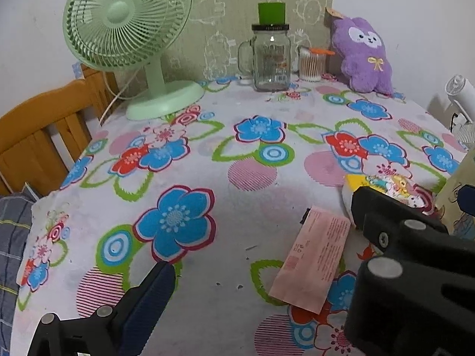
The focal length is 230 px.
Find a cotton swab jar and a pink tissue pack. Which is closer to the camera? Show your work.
Cotton swab jar: at (311, 64), depth: about 44.6 cm
Pink tissue pack: at (313, 262), depth: about 16.3 cm
Depths: 16.3 < 44.6
Answer: pink tissue pack
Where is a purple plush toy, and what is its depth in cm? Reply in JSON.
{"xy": [365, 55], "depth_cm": 39.7}
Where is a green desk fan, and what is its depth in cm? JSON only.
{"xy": [131, 24], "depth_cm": 21.4}
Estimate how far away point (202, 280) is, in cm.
16.5
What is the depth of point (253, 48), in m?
0.365
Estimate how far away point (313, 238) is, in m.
0.178
